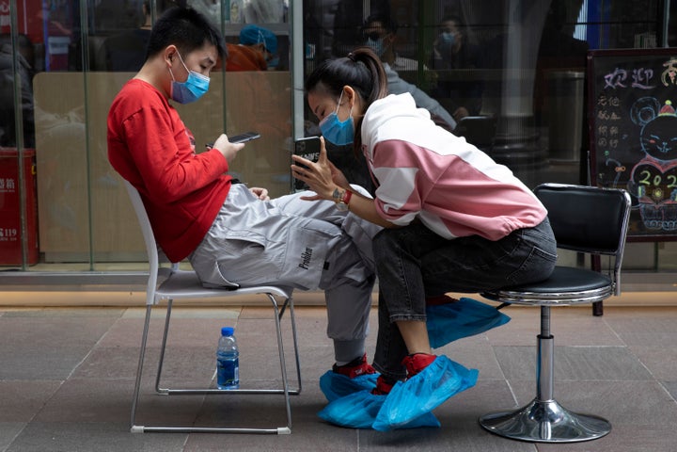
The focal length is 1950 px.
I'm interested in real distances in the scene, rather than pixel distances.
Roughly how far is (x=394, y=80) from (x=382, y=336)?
412cm

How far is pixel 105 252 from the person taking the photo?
38.2ft

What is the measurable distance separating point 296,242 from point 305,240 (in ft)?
0.16

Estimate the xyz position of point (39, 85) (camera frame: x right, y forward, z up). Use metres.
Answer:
(-1.74, 11.38, 0.82)

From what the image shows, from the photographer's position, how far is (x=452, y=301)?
23.9ft

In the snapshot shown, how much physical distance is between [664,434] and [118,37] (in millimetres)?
5154

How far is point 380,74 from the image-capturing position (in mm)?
7047

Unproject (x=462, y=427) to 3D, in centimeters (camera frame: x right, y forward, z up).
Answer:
(46, 724, -75)

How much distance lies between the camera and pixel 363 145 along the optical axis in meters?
6.87

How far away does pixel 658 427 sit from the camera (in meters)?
7.21

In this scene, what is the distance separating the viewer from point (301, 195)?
7.61m

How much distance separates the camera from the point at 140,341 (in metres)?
9.73

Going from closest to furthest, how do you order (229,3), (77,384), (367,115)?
1. (367,115)
2. (77,384)
3. (229,3)

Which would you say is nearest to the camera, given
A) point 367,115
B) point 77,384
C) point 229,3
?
point 367,115

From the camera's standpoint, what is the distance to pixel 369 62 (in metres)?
7.08

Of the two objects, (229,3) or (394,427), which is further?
(229,3)

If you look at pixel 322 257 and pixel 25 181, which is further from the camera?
pixel 25 181

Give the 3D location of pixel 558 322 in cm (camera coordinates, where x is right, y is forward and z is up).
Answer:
(118, 1046, -52)

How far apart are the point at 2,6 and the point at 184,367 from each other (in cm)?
331

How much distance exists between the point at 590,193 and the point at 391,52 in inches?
159

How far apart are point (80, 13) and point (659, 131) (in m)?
3.36

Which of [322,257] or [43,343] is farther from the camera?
[43,343]

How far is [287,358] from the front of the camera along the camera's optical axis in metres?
9.12
